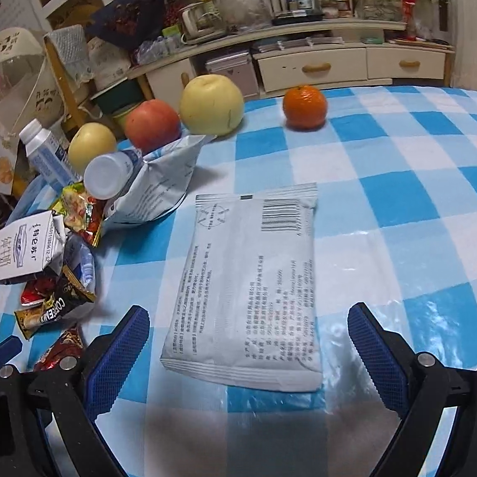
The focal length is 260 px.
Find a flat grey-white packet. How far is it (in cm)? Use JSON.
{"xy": [253, 282], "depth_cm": 14.7}
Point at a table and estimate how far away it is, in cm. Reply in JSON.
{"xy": [457, 210], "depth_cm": 16.0}
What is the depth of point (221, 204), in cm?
19.4
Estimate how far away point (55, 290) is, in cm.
15.7
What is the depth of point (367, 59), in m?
0.968
